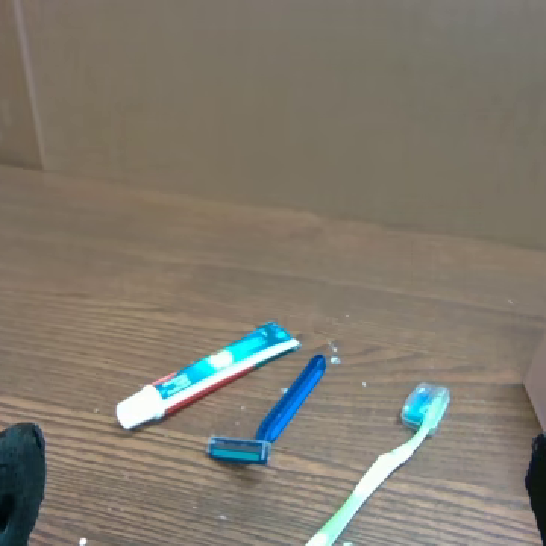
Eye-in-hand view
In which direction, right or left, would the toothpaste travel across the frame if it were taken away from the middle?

Left.

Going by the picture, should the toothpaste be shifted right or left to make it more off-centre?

Left.

